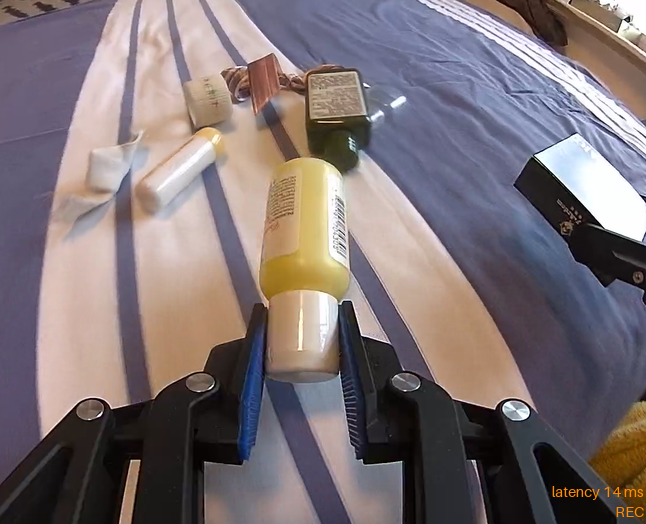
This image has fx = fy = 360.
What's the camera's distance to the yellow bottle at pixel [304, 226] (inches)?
4.4 inches
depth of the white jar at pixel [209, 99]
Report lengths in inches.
8.1 inches
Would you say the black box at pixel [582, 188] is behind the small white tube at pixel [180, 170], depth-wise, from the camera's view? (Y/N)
N
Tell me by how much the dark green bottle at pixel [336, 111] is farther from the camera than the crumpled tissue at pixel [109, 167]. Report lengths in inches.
1.3 inches
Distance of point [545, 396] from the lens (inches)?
5.6 inches
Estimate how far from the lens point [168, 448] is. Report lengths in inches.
2.2 inches
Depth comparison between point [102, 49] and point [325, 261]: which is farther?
point [102, 49]
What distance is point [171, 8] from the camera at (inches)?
16.0 inches
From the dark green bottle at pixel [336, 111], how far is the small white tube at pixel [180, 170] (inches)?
3.9 inches
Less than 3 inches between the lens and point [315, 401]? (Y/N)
N
